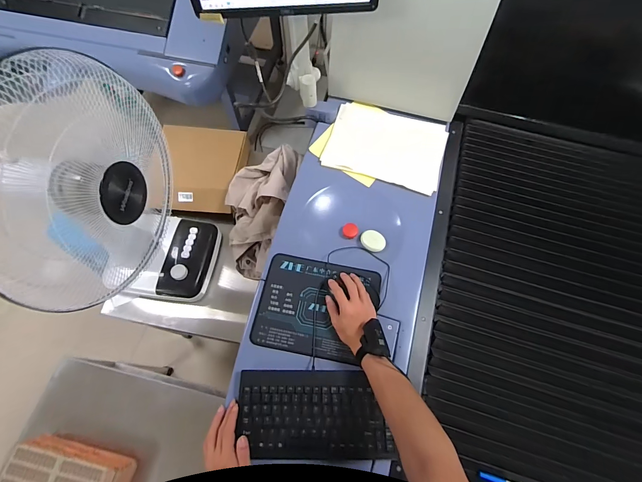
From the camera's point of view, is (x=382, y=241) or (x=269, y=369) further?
(x=382, y=241)

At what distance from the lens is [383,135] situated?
89.9cm

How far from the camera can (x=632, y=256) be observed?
0.768m

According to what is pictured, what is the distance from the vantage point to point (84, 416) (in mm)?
819

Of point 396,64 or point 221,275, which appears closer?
point 396,64

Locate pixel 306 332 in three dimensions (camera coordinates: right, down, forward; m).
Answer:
(-0.031, 0.193, 0.654)

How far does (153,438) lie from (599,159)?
1.436 m

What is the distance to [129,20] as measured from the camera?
123.6 cm

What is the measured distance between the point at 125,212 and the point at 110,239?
261mm

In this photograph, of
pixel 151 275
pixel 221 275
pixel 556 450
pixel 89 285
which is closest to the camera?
pixel 556 450

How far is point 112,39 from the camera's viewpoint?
1232 millimetres

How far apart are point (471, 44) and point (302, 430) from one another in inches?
35.79

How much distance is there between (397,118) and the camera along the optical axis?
0.922 meters

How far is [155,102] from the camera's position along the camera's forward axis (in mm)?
2140

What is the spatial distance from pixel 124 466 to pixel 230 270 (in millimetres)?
557

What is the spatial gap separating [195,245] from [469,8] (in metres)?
0.937

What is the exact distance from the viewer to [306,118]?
90.8 centimetres

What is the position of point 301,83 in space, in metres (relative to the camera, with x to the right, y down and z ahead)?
(-0.052, -0.414, 0.816)

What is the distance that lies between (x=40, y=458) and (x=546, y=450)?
3.582 ft

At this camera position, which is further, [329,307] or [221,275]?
[221,275]

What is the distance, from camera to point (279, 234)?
747 mm

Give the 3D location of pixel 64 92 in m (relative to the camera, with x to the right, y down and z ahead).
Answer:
(-0.480, -0.276, 0.578)

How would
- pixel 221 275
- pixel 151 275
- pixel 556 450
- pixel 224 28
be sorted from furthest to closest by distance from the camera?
pixel 224 28, pixel 221 275, pixel 151 275, pixel 556 450
